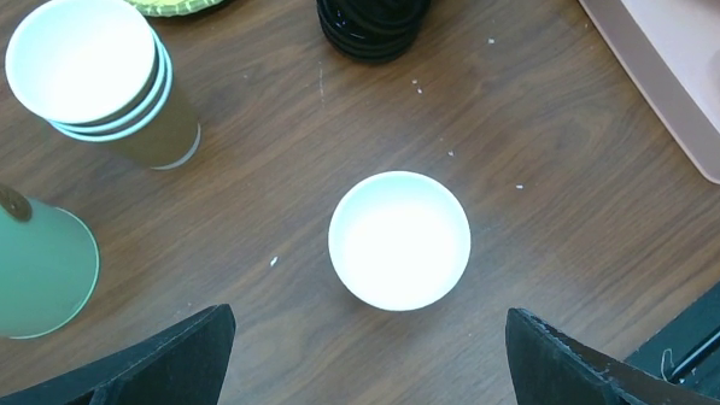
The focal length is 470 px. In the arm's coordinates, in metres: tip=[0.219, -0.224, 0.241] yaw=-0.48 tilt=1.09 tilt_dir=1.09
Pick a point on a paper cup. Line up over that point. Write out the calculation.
Paper cup: at (399, 240)
Going straight down, the gripper lands at: (377, 341)
Error right in the picture ~ 0.015 m
Error up in the picture ~ 0.060 m
Picture right, in the arm's axes = (cos(yaw), sin(yaw)) = (cos(-0.48), sin(-0.48)) = (0.887, -0.462)
Picture up, in the arm's axes = (-sin(yaw), cos(yaw)) = (0.462, 0.887)
Move = error right * picture right + error up * picture up = 0.015 * (0.887, -0.462) + 0.060 * (0.462, 0.887) = (0.041, 0.046) m
New position = tip + move = (0.219, -0.224) + (0.041, 0.046) = (0.260, -0.178) m
Length of the move = sqrt(0.041**2 + 0.046**2) = 0.062 m
Lined up to begin with (within 0.02 m)? 0.062 >= 0.02, so no
